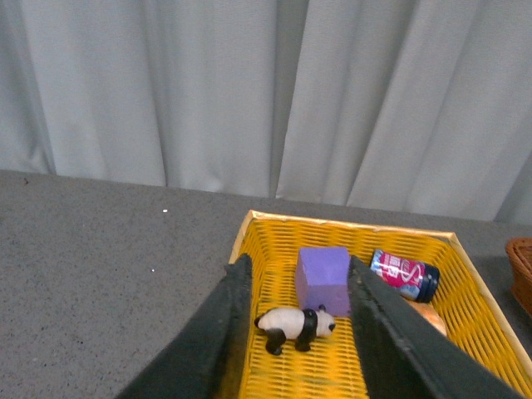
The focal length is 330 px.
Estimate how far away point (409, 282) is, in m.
0.39
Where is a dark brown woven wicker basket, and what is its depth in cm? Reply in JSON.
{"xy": [519, 245], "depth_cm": 43.1}
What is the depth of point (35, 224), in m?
0.49
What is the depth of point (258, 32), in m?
0.43
